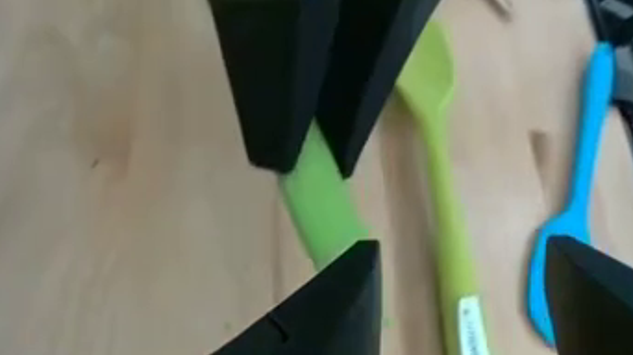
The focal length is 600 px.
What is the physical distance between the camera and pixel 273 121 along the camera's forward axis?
0.411 ft

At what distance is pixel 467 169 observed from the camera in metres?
0.26

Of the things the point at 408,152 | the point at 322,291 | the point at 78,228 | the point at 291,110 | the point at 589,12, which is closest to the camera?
the point at 322,291

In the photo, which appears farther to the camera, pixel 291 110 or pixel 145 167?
pixel 145 167

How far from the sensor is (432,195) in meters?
0.23

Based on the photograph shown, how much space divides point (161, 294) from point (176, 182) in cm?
3.6

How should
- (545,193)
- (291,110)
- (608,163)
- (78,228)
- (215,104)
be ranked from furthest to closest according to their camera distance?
(608,163), (545,193), (215,104), (78,228), (291,110)

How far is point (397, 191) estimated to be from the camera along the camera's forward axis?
23.6 centimetres

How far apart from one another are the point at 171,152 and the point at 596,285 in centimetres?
14.9

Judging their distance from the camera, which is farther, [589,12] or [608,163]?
[589,12]

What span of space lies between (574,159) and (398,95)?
0.11 m

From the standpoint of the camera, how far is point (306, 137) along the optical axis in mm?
132

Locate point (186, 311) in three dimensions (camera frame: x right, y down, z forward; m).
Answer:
(-0.037, 0.038, 0.180)

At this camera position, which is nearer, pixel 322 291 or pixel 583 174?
pixel 322 291

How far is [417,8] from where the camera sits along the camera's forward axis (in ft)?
0.45

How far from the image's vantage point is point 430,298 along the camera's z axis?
222mm

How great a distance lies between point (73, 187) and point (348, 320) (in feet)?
0.42

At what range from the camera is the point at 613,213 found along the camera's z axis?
0.988 feet

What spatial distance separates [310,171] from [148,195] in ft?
0.25

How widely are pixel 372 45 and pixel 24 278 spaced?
4.24 inches

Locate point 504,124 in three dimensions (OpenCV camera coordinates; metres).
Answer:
(0.093, -0.026, 0.287)

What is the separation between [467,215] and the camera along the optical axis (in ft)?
0.82

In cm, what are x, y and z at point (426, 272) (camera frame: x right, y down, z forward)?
(4.2, 3.6, 22.6)
